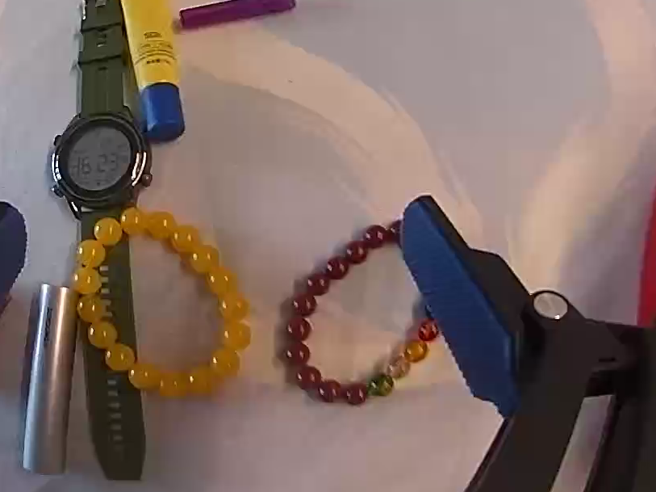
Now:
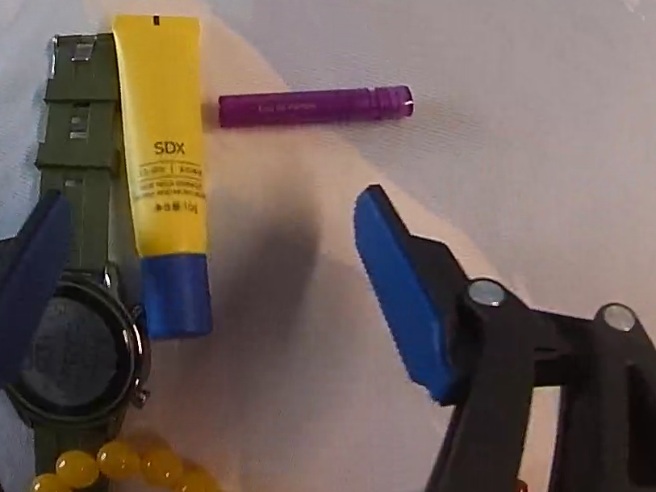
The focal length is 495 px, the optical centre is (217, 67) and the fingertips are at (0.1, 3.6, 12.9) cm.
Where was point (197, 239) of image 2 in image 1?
[171, 76]
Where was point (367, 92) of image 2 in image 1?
out of view
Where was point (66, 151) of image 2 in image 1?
[96, 52]
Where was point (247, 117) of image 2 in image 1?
[198, 19]
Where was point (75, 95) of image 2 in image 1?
[98, 24]
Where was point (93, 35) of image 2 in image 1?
out of view
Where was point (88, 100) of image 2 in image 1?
[106, 26]
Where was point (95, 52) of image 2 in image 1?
[108, 1]
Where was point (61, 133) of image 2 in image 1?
[92, 45]
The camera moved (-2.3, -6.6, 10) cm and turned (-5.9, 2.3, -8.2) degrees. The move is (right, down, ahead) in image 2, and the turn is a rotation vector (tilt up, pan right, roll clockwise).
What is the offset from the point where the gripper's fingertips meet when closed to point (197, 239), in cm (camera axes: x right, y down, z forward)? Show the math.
In image 1: (171, 76)
Lens distortion: small
With the camera's turn undone = (171, 76) rotated by (5.9, -2.3, 8.2) degrees = (154, 17)
Disparity in y = 17 - 239 = -222 px
Pixels from centre = 17 - 67 = -50 px
Depth = (focal length * move down - pixels from centre * move ahead) / disparity = (495 * (-6.6) - (-50) * 10) / (-222) = (-3267 - (-500)) / (-222) = -2767 / (-222) = 12.5 cm
Right of the camera ~ -0.5 cm
Down from the camera ~ 4.5 cm
From the fingertips = (right, down, depth) - fingertips = (-0.5, 4.5, 12.5) - (0.1, 3.6, 12.9) = (-0.6, 0.9, -0.4) cm
If I closed now, would that point be between the fingertips? yes
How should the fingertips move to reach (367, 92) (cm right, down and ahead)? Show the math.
In image 1: out of view, so can't triangulate
Depth by eye ~ 14.4 cm
Right of the camera ~ 4.5 cm
Down from the camera ~ 0.8 cm
From the fingertips = (right, down, depth) - fingertips = (4.5, 0.8, 14.4) - (0.1, 3.6, 12.9) = (4.4, -2.8, 1.5) cm
If I closed now, would that point be between the fingertips? no
